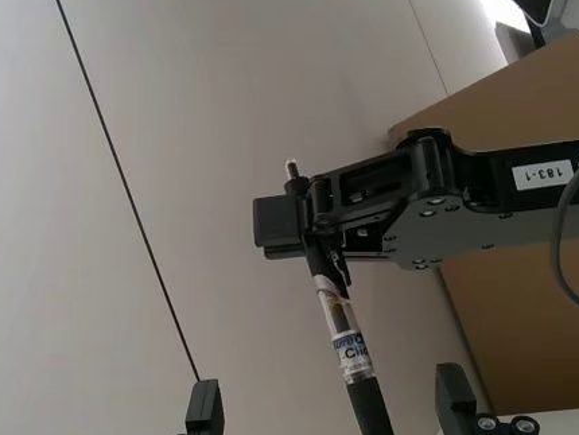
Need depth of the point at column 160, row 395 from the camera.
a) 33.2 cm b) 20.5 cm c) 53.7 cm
c
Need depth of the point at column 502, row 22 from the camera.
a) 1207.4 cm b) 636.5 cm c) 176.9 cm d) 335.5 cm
c
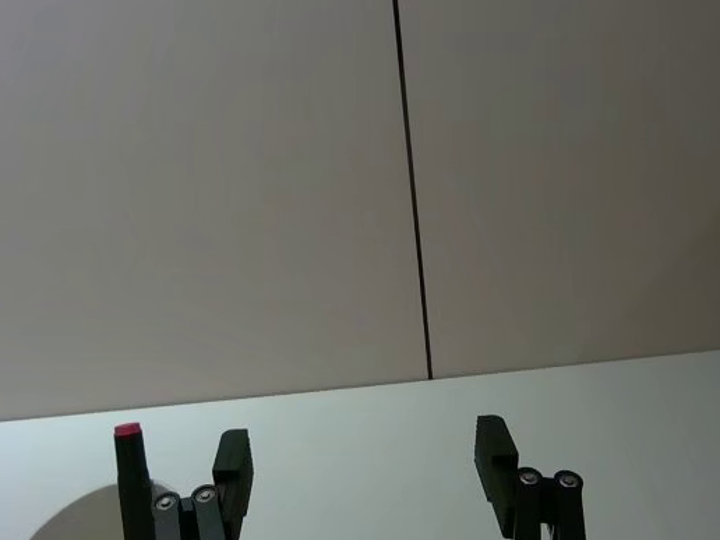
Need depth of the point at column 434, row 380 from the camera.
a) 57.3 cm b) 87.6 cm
a
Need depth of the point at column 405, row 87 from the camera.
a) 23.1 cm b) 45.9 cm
b
